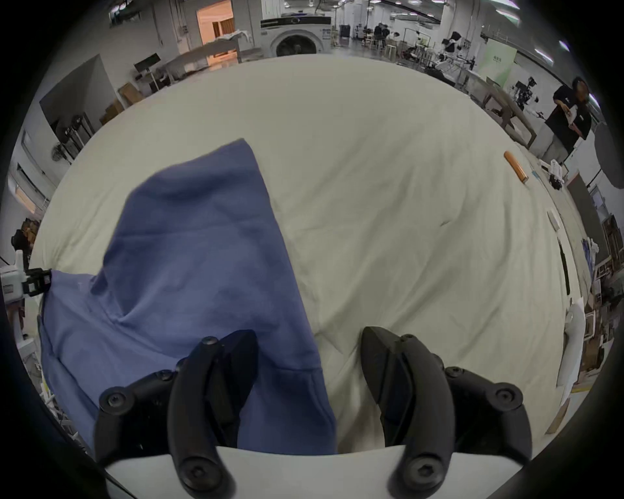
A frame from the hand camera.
### farther from camera: point (x=210, y=103) or point (x=352, y=126)?
My answer is point (x=210, y=103).

### Does point (x=244, y=113) lie beyond 12 centimeters of the camera?
Yes.

### how far is it point (x=232, y=129) to point (x=244, y=113)
In centimetres, please.
It comes to 4.6 centimeters.

### Give me the direct distance from point (x=352, y=126) to point (x=363, y=137). In centimetres, please.
~2.3 centimeters

### how far away is point (x=377, y=138) from point (x=349, y=133)
In centimetres, please.
They're about 3.5 centimeters apart.

### point (x=232, y=129) further than 45 centimeters from cam
No.

### Point (x=349, y=133) — depth? In centimetres, please.
19.1 centimeters, roughly.

